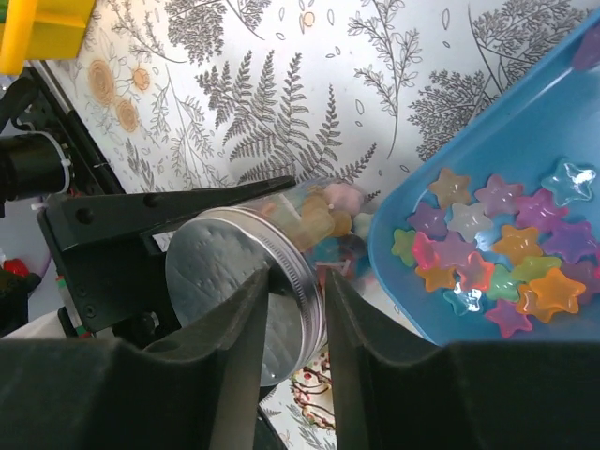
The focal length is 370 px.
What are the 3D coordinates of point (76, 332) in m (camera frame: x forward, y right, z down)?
(0.171, -0.105, 0.048)

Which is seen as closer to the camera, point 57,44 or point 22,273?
point 57,44

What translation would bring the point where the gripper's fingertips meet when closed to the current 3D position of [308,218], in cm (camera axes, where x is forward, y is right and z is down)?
(2.8, 0.6, -2.4)

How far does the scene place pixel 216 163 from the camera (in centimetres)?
28.3

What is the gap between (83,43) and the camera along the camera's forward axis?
0.323 m

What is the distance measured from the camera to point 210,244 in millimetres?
162

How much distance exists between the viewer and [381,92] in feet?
0.664

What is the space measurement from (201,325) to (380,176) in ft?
0.517

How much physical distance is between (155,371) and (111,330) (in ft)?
0.539

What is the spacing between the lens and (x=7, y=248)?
570 mm

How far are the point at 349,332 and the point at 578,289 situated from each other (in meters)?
0.140

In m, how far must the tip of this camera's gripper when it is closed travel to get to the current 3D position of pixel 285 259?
0.008

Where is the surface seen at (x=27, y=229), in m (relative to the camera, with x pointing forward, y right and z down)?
(0.509, -0.381, 0.000)

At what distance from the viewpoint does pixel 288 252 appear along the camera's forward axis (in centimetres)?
15.3

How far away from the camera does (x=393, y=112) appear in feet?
0.663

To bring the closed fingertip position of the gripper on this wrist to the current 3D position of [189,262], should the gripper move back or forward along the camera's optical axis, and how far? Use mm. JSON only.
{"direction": "forward", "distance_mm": 25}

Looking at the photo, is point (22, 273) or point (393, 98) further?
point (22, 273)

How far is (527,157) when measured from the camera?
171 mm

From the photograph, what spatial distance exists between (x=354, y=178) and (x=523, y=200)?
0.299ft

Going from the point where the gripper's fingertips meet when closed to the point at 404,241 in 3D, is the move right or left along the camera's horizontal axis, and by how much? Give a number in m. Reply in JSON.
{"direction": "right", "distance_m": 0.060}

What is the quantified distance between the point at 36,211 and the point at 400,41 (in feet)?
1.630

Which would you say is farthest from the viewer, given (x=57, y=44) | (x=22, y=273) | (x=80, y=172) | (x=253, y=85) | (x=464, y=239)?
(x=22, y=273)

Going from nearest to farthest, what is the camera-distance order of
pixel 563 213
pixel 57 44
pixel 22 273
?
pixel 563 213
pixel 57 44
pixel 22 273

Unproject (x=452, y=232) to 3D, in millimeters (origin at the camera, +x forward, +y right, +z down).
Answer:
(196, 81, 2)

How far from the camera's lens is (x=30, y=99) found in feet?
1.241

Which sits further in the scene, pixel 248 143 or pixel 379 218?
pixel 248 143

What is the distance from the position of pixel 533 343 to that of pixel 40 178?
0.423m
